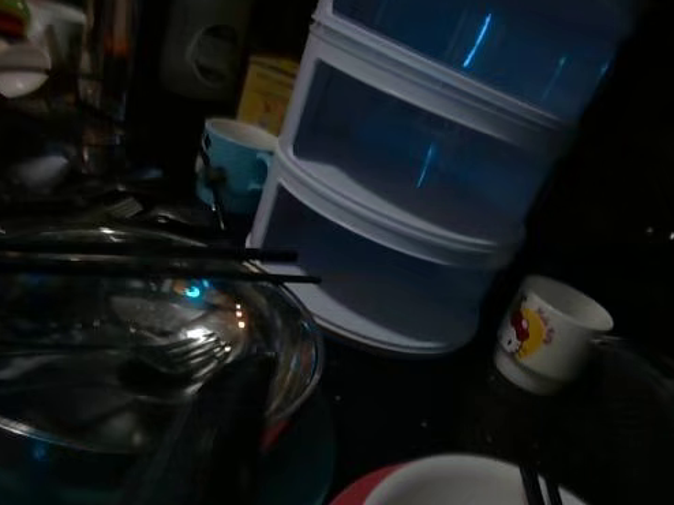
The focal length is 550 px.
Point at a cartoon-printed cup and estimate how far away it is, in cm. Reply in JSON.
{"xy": [553, 321], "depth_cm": 44.9}
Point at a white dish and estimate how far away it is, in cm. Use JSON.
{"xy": [467, 494], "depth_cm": 28.2}
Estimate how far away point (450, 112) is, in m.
0.377
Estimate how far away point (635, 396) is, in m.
0.090
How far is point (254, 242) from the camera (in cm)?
46.6
